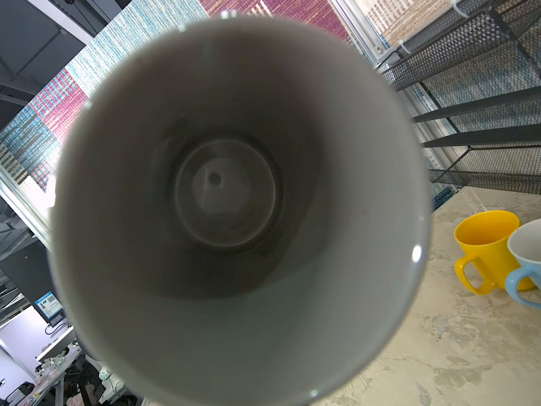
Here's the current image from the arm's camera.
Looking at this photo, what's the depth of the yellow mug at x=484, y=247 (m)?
Its depth is about 0.408 m.
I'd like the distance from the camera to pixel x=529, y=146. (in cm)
54.6 cm, roughly.
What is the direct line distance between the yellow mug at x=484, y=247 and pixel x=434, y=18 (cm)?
Around 39.2 cm.
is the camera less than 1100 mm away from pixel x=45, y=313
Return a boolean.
true
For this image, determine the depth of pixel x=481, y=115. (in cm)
About 59.6 cm from the camera.
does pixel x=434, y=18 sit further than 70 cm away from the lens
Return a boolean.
false
